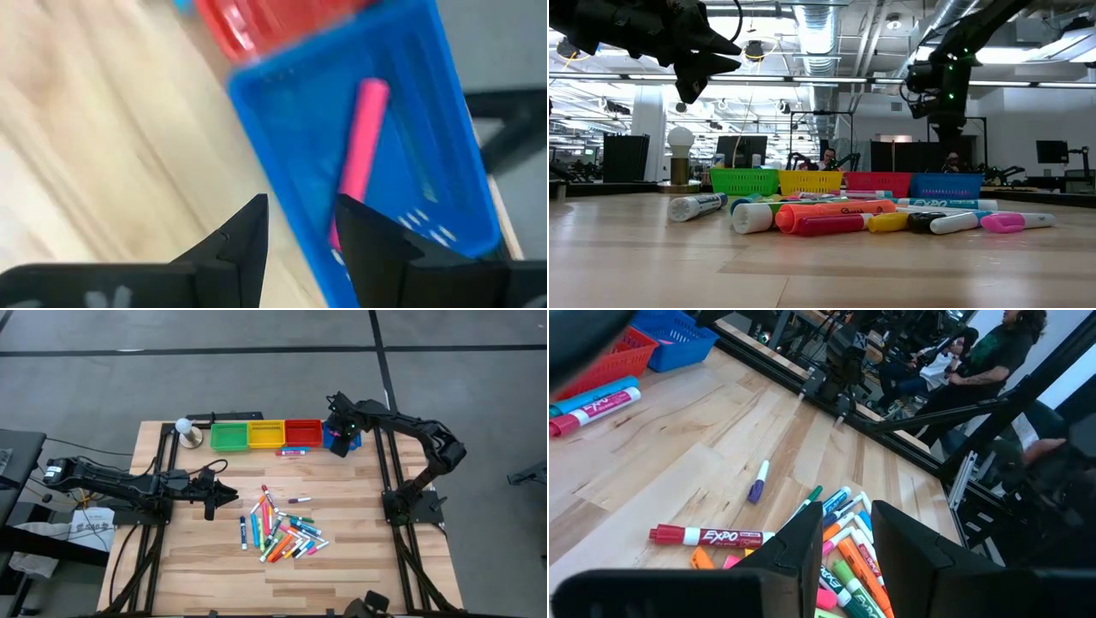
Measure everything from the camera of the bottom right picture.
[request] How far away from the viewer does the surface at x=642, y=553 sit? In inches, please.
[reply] approx. 9.6 inches
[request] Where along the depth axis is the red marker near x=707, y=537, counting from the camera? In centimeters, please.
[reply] approx. 26.9 centimeters
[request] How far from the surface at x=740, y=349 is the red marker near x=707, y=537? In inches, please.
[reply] approx. 20.6 inches
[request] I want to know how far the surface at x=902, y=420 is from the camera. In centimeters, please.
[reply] approx. 66.7 centimeters
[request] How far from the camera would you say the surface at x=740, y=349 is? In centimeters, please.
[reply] approx. 65.3 centimeters
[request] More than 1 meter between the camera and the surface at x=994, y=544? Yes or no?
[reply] yes
